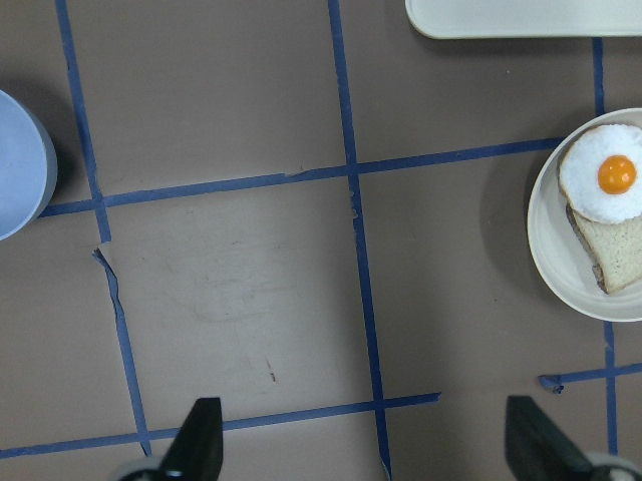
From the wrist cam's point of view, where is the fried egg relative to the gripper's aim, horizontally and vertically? About 234mm right and 93mm up.
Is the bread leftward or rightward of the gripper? The bread? right.
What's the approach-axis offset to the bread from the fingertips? It's 285mm.
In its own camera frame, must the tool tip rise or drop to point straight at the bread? Direction: up.
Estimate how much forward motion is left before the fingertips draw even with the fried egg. 272mm or so.
